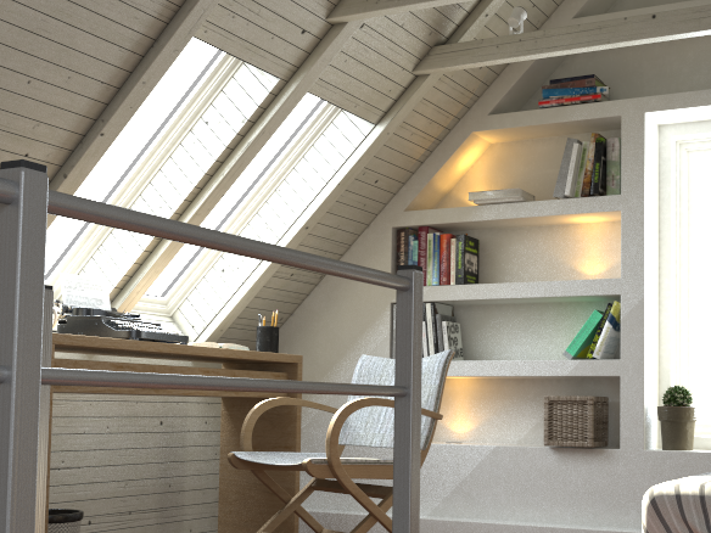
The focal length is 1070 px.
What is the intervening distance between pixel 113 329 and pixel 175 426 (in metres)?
1.03

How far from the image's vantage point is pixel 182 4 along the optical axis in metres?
3.20

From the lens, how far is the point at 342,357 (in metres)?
4.76

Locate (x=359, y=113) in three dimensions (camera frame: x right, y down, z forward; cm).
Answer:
(2, -58, 412)

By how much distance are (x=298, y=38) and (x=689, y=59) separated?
5.57 ft

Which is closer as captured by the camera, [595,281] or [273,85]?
[273,85]

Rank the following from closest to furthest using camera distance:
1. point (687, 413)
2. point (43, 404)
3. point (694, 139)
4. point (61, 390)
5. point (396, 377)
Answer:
point (396, 377), point (43, 404), point (61, 390), point (687, 413), point (694, 139)

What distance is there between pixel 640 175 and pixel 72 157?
2.12m

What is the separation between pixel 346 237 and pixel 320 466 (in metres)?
1.77

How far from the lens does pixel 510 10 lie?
4235 millimetres

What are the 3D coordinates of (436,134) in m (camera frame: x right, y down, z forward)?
(0.35, -0.56, 4.56)

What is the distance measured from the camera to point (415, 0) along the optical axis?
345cm

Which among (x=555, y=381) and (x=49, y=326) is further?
(x=555, y=381)

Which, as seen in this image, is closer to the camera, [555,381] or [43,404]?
[43,404]

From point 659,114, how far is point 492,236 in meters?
0.90

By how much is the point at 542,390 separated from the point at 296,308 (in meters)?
1.19

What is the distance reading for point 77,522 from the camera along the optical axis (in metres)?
3.37

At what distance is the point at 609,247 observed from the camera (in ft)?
14.4

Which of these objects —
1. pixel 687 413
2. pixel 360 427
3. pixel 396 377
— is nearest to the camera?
pixel 396 377

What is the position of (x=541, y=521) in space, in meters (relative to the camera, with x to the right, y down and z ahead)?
(0.74, 1.02, 4.18)

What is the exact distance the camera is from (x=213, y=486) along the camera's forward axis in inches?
183

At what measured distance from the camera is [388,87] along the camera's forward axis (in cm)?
411

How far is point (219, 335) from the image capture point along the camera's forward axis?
458 cm
